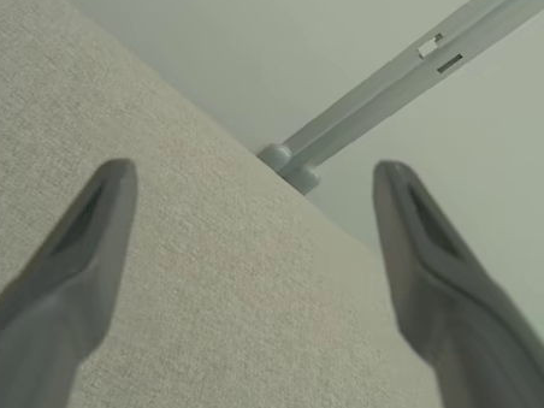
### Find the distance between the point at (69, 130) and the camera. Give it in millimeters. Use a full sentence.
Along the camera's viewing axis, the point at (69, 130) is 313 mm out.

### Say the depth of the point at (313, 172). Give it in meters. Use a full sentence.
The camera sees the point at (313, 172) at a depth of 0.840 m.

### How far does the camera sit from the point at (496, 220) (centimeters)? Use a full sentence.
In camera coordinates, the point at (496, 220) has a depth of 89.0 cm.

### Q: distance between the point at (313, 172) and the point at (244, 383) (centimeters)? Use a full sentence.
The segment joining the point at (313, 172) and the point at (244, 383) has a length of 54.8 cm.

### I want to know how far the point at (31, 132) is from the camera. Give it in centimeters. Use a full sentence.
The camera is separated from the point at (31, 132) by 29.1 cm.

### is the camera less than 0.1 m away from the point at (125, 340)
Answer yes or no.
No.

